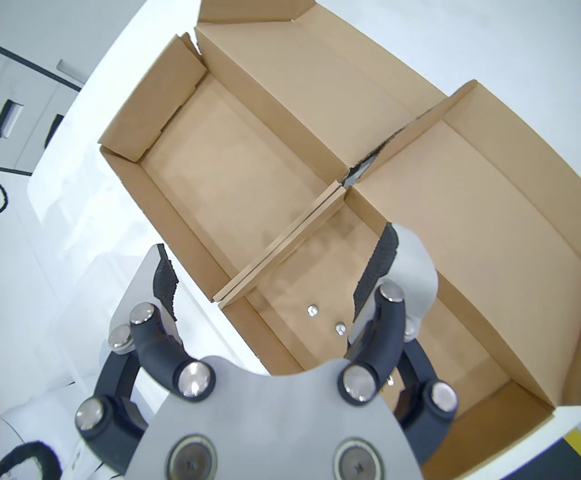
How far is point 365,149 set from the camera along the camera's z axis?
0.805 ft

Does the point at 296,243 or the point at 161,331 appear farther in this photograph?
the point at 296,243

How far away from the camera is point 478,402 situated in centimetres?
24.2

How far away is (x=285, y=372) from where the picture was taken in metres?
0.270

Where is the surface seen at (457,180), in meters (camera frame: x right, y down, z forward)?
(0.219, -0.063, 0.253)

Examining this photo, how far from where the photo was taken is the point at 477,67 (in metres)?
0.323

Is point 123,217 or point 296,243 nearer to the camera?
point 296,243

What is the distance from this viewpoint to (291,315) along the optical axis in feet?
1.023

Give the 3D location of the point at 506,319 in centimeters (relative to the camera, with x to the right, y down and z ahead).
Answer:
(22.5, 8.6, 19.4)

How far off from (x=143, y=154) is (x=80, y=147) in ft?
0.632

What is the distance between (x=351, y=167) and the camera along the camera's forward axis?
0.771ft

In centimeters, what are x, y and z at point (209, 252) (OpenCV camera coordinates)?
(-11.2, 3.3, 35.0)

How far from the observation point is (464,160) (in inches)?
10.65

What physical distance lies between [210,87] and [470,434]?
1.962 feet

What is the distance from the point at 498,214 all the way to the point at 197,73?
18.66 inches

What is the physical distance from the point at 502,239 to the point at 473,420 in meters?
0.219

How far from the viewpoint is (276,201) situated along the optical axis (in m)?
0.322

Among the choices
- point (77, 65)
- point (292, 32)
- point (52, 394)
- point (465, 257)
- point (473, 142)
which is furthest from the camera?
point (77, 65)

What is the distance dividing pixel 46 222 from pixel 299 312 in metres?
0.620

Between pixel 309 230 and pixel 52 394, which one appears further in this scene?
pixel 52 394

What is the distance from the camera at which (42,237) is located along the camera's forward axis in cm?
49.7

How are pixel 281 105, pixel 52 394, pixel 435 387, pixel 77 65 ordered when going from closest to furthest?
pixel 435 387 → pixel 281 105 → pixel 52 394 → pixel 77 65

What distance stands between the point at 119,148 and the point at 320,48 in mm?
371
